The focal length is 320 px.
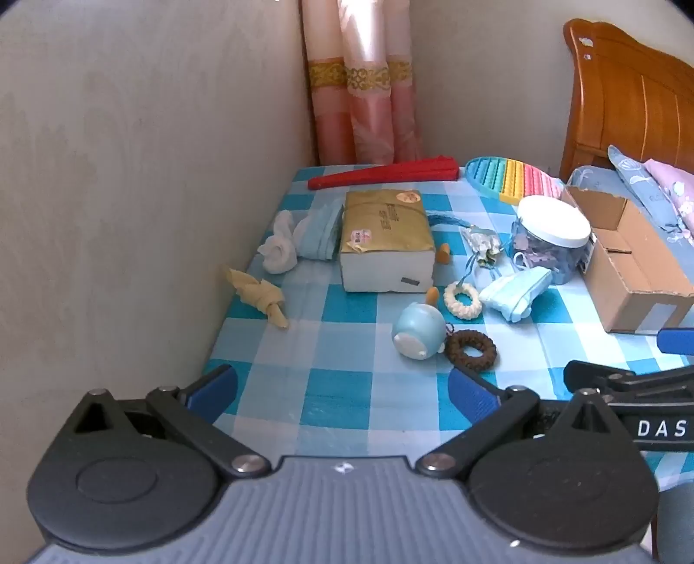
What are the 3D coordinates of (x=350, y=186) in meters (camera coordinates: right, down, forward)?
(0.012, -0.188, 0.554)

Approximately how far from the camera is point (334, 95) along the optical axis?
64.1 cm

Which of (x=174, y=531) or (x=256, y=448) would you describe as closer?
(x=174, y=531)

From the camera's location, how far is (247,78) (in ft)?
1.15

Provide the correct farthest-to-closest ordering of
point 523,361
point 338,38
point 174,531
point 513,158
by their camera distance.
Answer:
point 513,158 > point 338,38 > point 523,361 > point 174,531

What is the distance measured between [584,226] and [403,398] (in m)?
0.30

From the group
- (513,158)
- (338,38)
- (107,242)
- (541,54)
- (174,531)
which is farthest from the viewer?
(513,158)

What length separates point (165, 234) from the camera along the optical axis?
0.777 ft

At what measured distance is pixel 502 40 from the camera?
0.83 metres

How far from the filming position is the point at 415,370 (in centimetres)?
27.9

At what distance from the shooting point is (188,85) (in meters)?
0.23

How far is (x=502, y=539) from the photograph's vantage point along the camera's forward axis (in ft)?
0.12

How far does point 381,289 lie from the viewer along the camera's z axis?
347 mm

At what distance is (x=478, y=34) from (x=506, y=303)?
1167 millimetres

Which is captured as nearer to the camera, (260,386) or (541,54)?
(260,386)

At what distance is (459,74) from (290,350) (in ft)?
3.97

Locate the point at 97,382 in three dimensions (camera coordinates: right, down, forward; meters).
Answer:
(-0.161, 0.059, 0.160)

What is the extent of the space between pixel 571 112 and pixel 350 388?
4.387 ft

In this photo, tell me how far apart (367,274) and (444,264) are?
11.0 cm

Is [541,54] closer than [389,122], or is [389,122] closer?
[389,122]

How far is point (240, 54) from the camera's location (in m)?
0.32

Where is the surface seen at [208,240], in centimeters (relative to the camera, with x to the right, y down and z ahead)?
(-13.9, -5.3, 31.0)

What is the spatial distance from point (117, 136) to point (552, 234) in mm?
413
